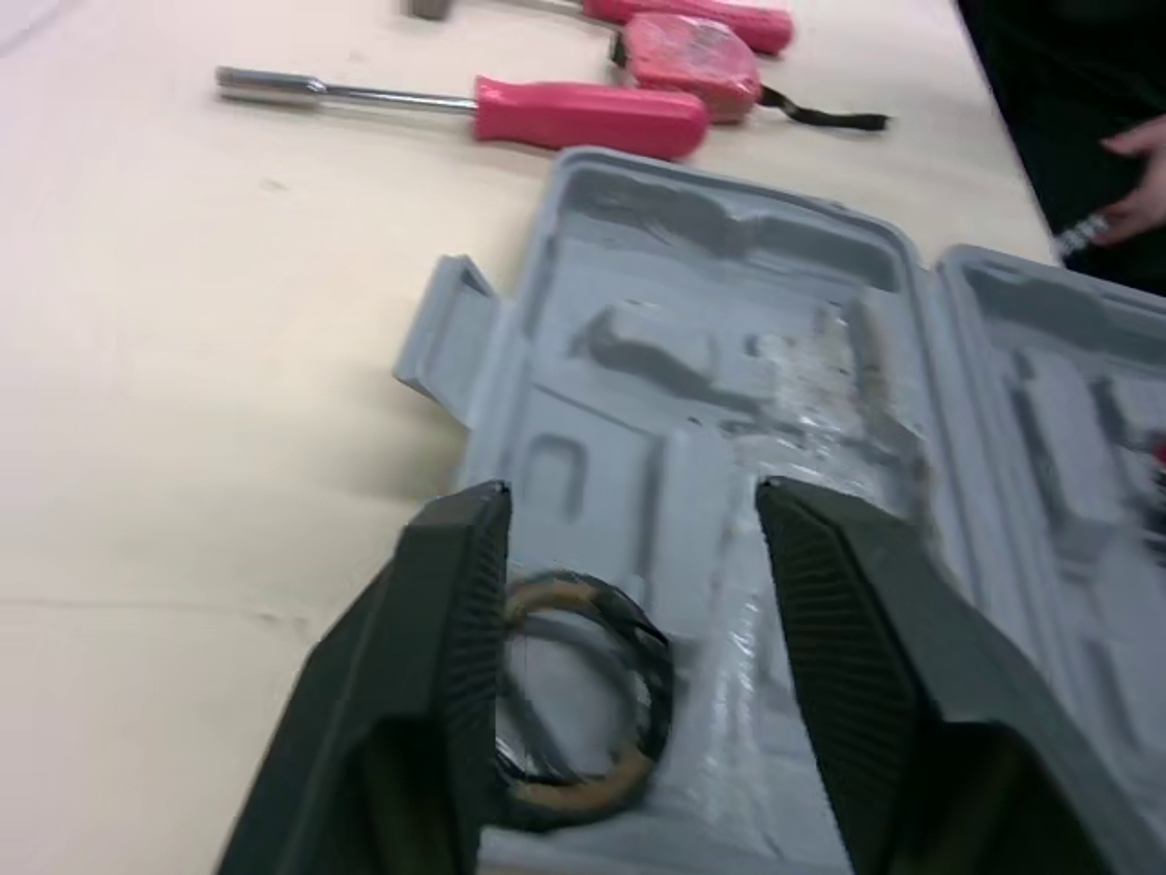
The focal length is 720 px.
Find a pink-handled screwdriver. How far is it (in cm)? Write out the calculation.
Position in the image: (540, 113)
Opposite edges: (219, 87), (706, 127)
Span in the image = √((706 − 219)² + (127 − 87)²) = 489 px
True span ≈ 18.1 cm
Distance = focal length × true span ÷ span in the image = 720 × 18.1 ÷ 489 = 26.7 cm
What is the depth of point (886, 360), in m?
0.206
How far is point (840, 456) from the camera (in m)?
0.186
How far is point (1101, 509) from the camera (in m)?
0.175
